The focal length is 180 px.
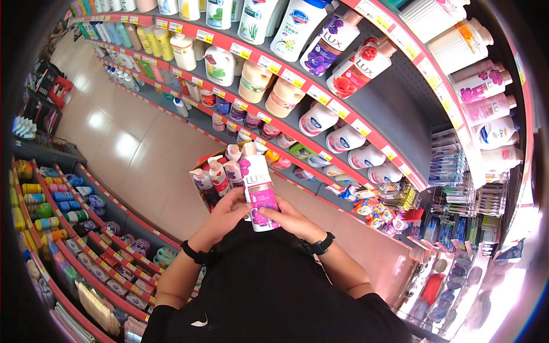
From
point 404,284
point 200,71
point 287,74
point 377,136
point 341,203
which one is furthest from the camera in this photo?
point 404,284

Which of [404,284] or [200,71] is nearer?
[200,71]

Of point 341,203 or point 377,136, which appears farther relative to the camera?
point 341,203

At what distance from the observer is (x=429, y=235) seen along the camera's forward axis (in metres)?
1.191

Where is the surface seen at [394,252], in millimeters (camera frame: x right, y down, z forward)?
(1591, 1095, 1821)

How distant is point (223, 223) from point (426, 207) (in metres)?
1.649

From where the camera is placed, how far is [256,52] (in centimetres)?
36.8

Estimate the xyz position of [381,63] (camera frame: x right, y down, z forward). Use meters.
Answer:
(0.212, -0.223, 0.260)

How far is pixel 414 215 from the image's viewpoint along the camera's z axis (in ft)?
3.876

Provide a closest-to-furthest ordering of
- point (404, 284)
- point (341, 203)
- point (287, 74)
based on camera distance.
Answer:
1. point (287, 74)
2. point (341, 203)
3. point (404, 284)

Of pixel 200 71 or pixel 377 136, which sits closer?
pixel 377 136

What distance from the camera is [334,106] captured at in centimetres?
43.4

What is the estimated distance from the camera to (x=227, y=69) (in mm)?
525

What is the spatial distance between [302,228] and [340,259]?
12.7 centimetres

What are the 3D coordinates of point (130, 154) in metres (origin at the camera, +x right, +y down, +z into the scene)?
(-1.351, -0.165, 1.191)

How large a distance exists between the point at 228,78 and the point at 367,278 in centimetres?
78.5

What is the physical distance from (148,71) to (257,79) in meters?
0.768

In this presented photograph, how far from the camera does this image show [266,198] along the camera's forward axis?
0.400 metres

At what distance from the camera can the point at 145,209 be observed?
1245mm

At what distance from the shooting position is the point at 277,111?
2.179 ft

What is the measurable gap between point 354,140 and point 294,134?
25.8 centimetres

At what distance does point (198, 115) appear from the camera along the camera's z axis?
116.1cm

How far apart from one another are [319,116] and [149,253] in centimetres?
138.8
